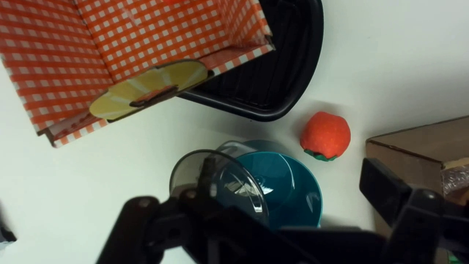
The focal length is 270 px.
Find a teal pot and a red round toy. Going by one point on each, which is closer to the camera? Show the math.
Teal pot: at (298, 186), depth ≈ 31.6 cm
Red round toy: at (326, 133), depth ≈ 28.5 cm
Depths: 28.5 < 31.6
Closer to the camera: red round toy
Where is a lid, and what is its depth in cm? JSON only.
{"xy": [231, 186], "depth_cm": 24.2}
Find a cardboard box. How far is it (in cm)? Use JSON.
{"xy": [403, 165], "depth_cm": 25.9}
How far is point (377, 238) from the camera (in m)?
0.092
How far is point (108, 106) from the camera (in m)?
0.169
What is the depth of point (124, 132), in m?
0.327
